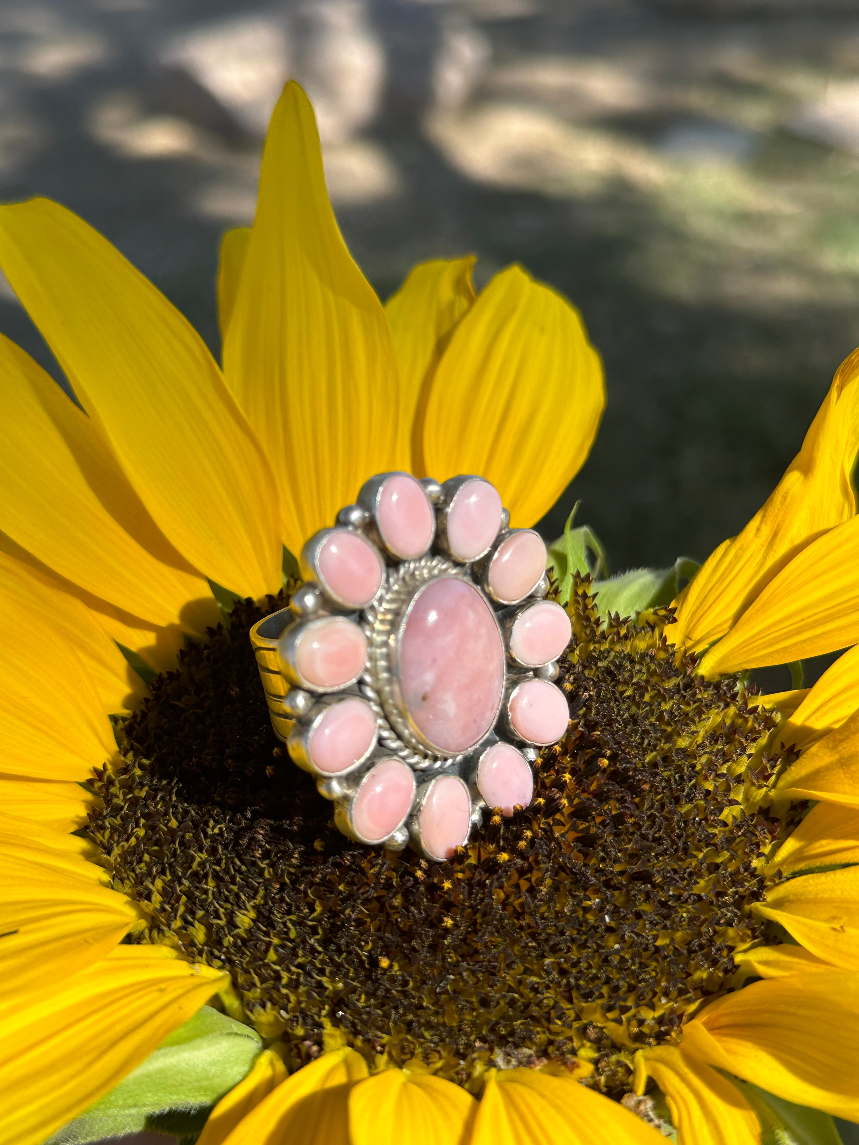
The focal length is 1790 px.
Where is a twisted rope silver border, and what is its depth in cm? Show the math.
Position in the image: (380, 660)
Endpoints: (399, 756), (406, 561)
Apparent size = sqrt((406 - 399)**2 + (756 - 561)**2) = 195 px
True size ~ 2.0 cm
Depth = focal length * true size / apparent size = 1790 * 2.0 / 195 = 18.4 cm
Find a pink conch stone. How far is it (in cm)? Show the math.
Position in the image: (451, 664)
Endpoints: (447, 577), (454, 751)
Apparent size = sqrt((454 - 447)**2 + (751 - 577)**2) = 174 px
True size ~ 1.8 cm
Depth = focal length * true size / apparent size = 1790 * 1.8 / 174 = 18.5 cm
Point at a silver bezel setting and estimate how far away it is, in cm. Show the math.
Position in the image: (385, 665)
Endpoints: (371, 844), (392, 473)
Apparent size = sqrt((392 - 371)**2 + (844 - 473)**2) = 372 px
True size ~ 3.8 cm
Depth = focal length * true size / apparent size = 1790 * 3.8 / 372 = 18.3 cm
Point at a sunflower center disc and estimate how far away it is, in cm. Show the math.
Position in the image: (474, 915)
Endpoints: (102, 852), (755, 869)
Apparent size = sqrt((755 - 102)**2 + (869 - 852)**2) = 653 px
True size ~ 6.8 cm
Depth = focal length * true size / apparent size = 1790 * 6.8 / 653 = 18.6 cm
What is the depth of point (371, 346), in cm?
20.7
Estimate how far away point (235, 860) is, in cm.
18.8
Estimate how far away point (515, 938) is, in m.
0.183
